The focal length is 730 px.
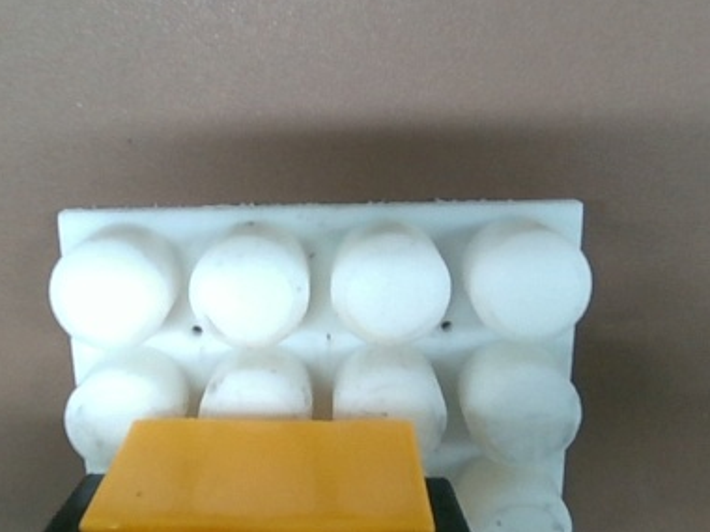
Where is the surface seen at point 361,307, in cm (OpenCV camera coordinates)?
(0.1, 0.9, 16.6)

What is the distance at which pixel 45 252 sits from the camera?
0.182 meters

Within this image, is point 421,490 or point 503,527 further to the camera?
point 503,527

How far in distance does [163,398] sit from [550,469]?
3.93 inches

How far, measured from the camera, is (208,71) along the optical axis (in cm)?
17.0

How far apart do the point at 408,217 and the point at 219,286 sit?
0.161 ft

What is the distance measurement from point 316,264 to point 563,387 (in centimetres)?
6.6

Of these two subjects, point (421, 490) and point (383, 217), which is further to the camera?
point (383, 217)

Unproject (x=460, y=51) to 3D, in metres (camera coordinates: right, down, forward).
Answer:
(0.025, -0.051, 0.172)

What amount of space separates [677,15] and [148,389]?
15.3cm

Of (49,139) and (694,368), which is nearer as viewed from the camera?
(49,139)

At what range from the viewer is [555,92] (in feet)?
0.578

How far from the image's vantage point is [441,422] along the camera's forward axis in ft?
0.577

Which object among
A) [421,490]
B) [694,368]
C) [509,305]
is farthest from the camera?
[694,368]

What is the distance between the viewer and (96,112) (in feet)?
0.564

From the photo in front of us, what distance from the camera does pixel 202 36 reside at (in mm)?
168

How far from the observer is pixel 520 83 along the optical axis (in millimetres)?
175

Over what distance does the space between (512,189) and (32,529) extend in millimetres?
163

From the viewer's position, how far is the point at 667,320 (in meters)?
0.195

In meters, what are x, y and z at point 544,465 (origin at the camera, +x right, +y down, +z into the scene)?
(0.048, 0.051, 0.190)

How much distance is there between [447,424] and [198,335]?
6.7 cm

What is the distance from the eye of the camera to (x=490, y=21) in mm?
170

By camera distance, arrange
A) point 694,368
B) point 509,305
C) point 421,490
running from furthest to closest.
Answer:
point 694,368, point 509,305, point 421,490
